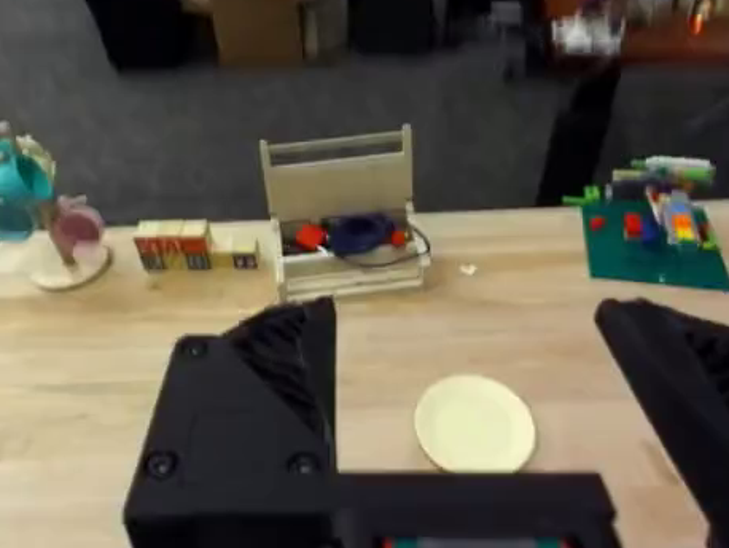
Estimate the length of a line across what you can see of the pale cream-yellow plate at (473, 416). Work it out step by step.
Actual span ≈ 11.6 cm
Edge pixels: (414, 422), (534, 422)
Span in the image = 534 - 414 = 120 px
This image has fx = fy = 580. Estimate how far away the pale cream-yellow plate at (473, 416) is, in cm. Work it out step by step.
Depth = focal length * actual span / span in the image = 580 * 11.6 / 120 = 56.1 cm
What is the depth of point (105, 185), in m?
2.51
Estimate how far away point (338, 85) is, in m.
3.02
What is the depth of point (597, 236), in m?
0.76
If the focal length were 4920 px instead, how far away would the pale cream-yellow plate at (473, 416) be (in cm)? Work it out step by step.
Depth = focal length * actual span / span in the image = 4920 * 11.6 / 120 = 475.6 cm
